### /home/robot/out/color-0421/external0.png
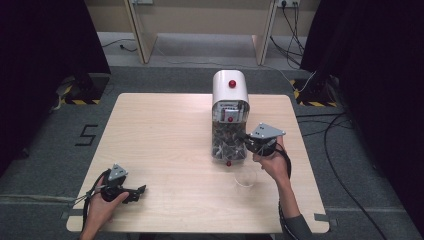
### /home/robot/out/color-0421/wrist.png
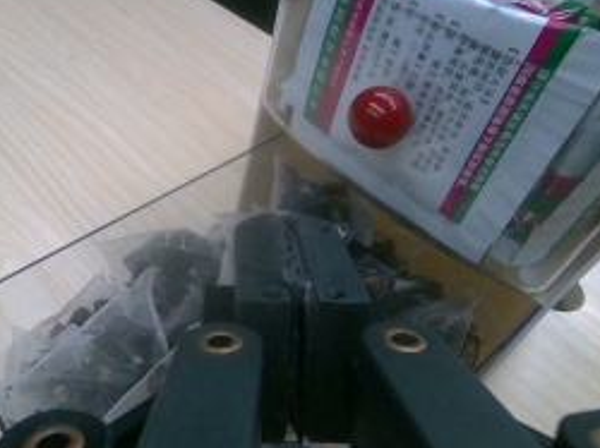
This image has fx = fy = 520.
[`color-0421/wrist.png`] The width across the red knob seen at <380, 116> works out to 1.7 centimeters.
